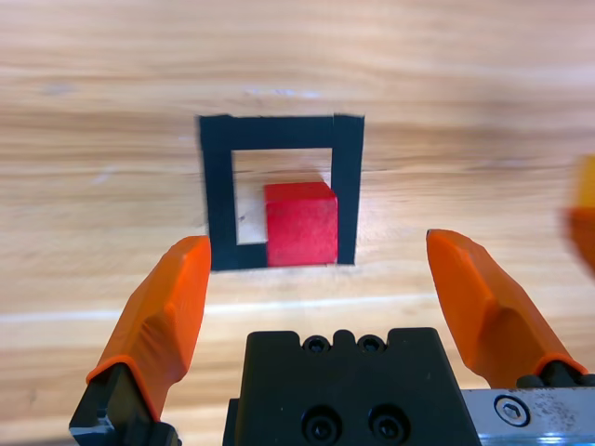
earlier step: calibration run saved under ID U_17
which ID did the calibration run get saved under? The calibration run was saved under U_17.
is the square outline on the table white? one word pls Black
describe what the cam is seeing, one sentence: A gripper with two orange fingers is over a wooden surface, facing a red block that sits on a dark square outline.
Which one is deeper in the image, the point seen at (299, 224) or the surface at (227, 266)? The surface at (227, 266).
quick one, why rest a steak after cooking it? So it keeps its juices
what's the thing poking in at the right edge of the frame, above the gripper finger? It's a blurry orange and yellow object, only partly in view.
